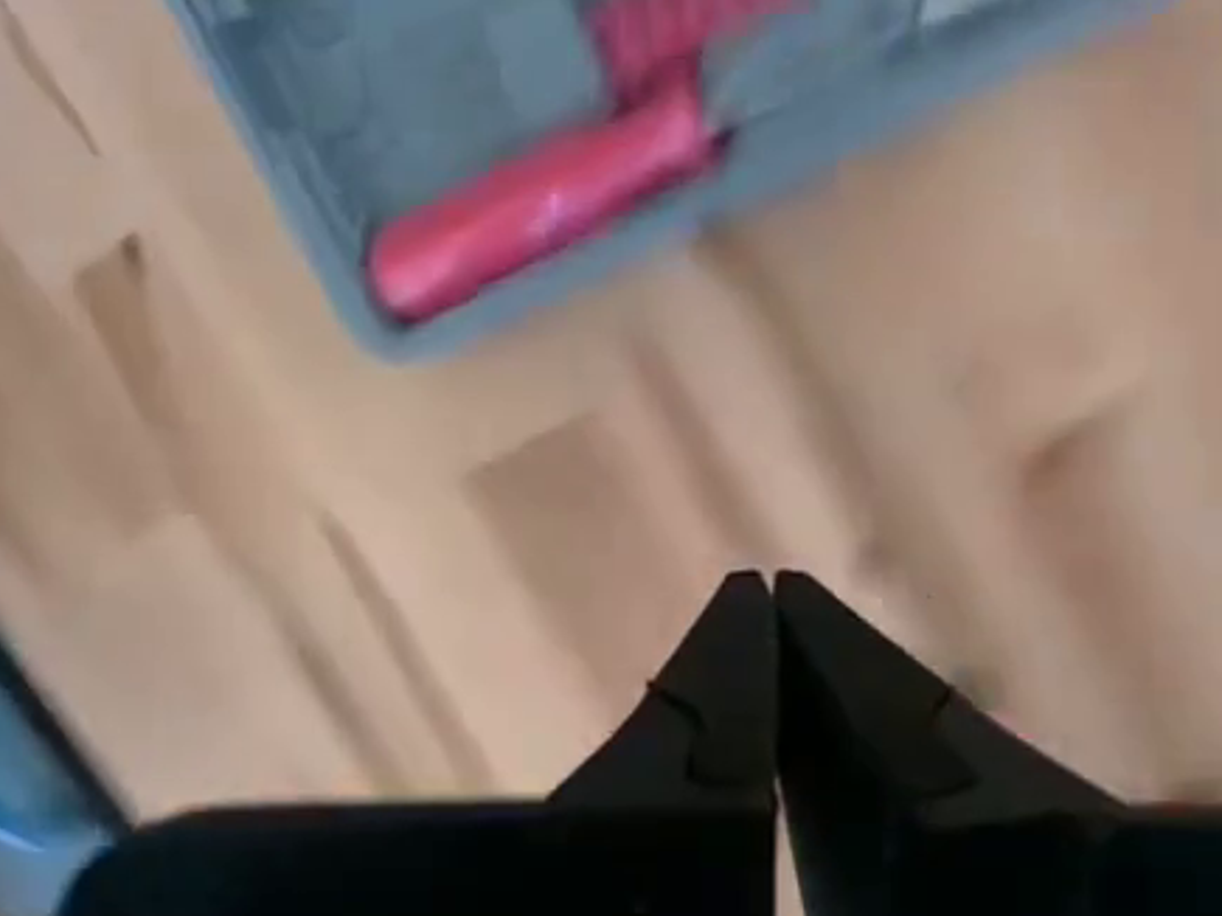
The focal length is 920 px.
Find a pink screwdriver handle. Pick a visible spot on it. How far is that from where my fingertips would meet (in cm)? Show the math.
Where the fingertips would meet: pixel (789, 633), depth ≈ 10.9 cm
Pink screwdriver handle: pixel (574, 184), depth ≈ 21.1 cm
Ahead = object depth - fingertip depth = 21.1 - 10.9 = 10.2 cm
Right of the fingertips ≈ -4.0 cm
Down from the fingertips ≈ -8.7 cm
Distance = √(ahead² + right² + down²) = √(10.2² + (-4.0)² + (-8.7)²) = 14.0 cm
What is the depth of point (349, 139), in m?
0.23
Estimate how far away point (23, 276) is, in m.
0.27
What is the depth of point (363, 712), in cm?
29.4
